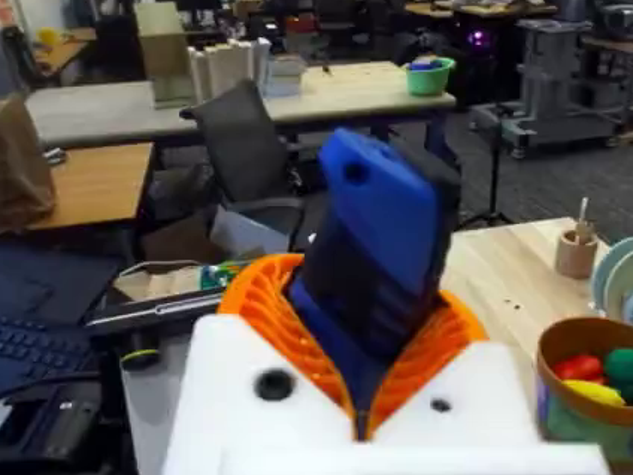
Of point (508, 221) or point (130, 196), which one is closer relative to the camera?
point (130, 196)

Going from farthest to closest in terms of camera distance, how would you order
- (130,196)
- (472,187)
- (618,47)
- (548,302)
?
(618,47)
(472,187)
(130,196)
(548,302)

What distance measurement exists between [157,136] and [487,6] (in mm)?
3284

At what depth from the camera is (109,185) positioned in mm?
1560

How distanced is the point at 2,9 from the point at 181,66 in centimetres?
121.1

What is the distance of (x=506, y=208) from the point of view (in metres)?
3.089

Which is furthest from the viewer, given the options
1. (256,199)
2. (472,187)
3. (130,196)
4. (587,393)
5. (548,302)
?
(472,187)

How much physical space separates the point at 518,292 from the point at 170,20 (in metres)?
2.076

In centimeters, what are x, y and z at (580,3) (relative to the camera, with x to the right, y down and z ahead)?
(179.7, -159.8, 362.0)

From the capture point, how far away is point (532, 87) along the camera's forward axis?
149.87 inches

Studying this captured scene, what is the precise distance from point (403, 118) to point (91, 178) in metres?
1.263

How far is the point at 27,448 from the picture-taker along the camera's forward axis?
34.4 cm

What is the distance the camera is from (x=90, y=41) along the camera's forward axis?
16.457 feet

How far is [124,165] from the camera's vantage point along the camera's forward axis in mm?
1709

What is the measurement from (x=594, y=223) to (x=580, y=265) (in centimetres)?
230.3

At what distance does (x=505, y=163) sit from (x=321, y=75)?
1.591 m

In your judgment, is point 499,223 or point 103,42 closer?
point 499,223

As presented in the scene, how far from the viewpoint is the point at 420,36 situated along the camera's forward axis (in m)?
4.546

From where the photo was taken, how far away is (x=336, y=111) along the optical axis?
2222 mm

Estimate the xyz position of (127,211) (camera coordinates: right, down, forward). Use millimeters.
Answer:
(-467, -65, 1395)

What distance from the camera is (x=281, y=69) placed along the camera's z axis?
8.106ft

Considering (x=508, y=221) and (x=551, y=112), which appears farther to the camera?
(x=551, y=112)

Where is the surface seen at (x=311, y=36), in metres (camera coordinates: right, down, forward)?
(-0.042, -1.815, 4.958)
